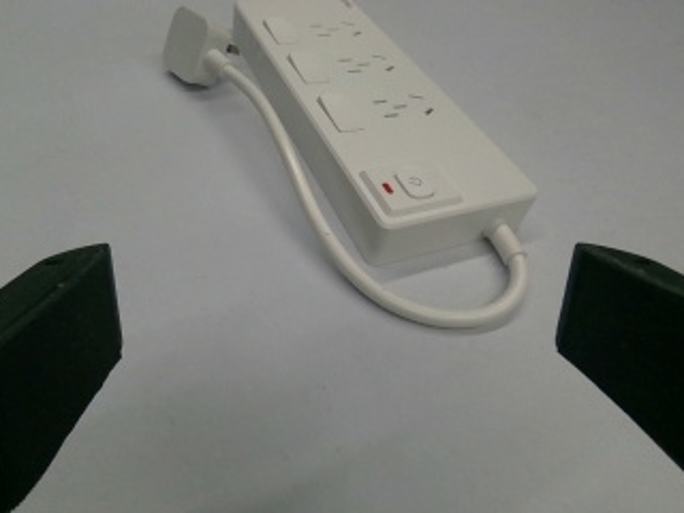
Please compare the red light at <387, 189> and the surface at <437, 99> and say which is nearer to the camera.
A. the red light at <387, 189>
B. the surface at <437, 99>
A
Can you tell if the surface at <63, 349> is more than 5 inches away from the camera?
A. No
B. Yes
A
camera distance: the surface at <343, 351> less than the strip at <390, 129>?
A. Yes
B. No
A
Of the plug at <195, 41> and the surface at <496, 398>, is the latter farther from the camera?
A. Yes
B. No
B
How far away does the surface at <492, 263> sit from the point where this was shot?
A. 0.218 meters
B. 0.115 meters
A
